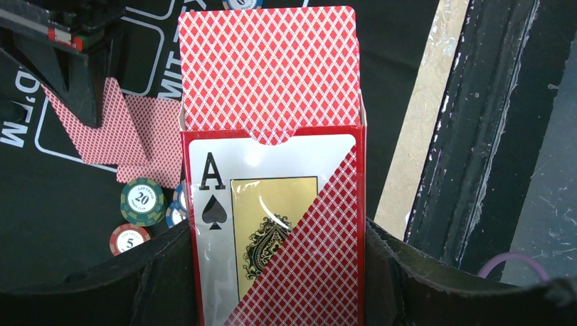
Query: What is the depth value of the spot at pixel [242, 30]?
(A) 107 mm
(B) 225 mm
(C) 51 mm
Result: (A)
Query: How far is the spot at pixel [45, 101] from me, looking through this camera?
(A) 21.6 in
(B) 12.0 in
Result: (B)
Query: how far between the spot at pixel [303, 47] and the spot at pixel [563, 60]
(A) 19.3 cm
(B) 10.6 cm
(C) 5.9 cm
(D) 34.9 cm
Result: (D)
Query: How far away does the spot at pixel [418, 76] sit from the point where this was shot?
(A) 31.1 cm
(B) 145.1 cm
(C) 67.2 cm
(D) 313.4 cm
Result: (A)
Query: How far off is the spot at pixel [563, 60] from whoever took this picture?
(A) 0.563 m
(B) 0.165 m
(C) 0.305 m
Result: (C)
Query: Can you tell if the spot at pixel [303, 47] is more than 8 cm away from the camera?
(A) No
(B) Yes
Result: (B)
